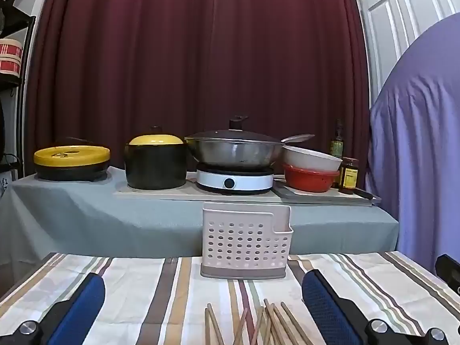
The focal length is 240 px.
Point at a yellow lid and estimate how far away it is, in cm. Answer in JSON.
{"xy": [65, 155], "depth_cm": 71.7}
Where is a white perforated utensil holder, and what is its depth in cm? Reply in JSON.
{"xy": [244, 240], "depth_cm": 47.1}
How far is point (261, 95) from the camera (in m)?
1.044
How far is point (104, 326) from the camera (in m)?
0.326
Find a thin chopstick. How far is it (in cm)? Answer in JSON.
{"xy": [242, 318], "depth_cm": 36.3}
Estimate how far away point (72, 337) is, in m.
0.073
